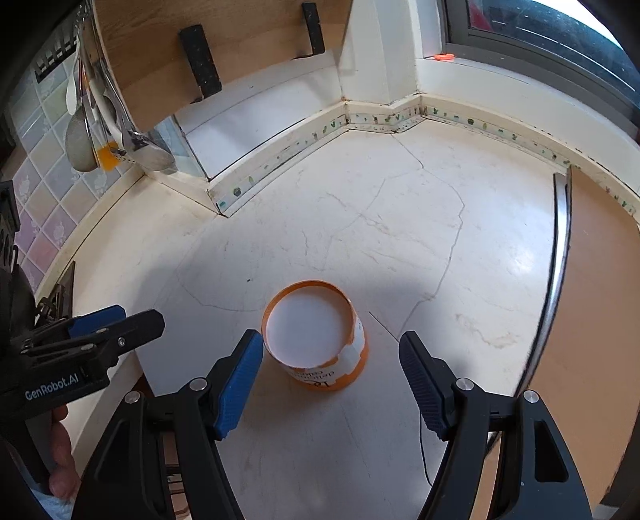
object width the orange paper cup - 46 millimeters
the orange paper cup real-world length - 65 millimeters
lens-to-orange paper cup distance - 120 millimeters
